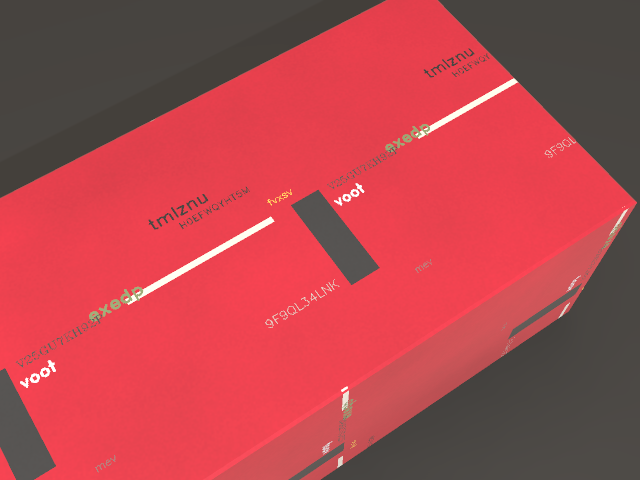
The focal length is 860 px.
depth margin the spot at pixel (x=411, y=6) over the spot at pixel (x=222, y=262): 3.8 centimeters
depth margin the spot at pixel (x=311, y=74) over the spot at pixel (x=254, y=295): 3.1 centimeters
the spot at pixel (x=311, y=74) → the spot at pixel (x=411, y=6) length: 3.7 centimeters
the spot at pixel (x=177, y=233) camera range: 20.7 centimeters
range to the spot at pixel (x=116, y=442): 18.3 centimeters
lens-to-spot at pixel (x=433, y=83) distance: 22.9 centimeters
